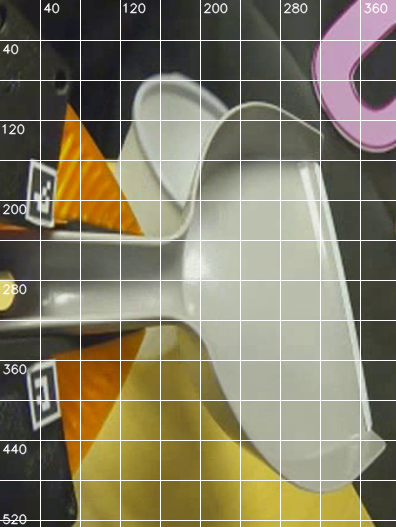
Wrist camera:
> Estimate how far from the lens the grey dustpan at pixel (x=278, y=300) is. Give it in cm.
19.2 cm
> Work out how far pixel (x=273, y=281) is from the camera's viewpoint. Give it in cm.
19.4 cm
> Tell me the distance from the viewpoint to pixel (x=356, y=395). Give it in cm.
19.2 cm
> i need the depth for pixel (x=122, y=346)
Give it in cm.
12.1 cm
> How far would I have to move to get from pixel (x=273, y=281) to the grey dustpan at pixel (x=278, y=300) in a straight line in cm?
1.0 cm
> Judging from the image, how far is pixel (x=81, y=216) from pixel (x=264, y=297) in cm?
11.9 cm
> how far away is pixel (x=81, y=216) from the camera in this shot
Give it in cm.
10.4 cm
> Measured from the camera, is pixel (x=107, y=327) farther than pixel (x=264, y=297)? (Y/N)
N
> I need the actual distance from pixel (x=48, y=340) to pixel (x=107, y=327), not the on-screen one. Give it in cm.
2.4 cm
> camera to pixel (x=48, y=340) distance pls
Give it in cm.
8.7 cm
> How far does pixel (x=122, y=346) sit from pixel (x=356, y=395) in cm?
15.7 cm
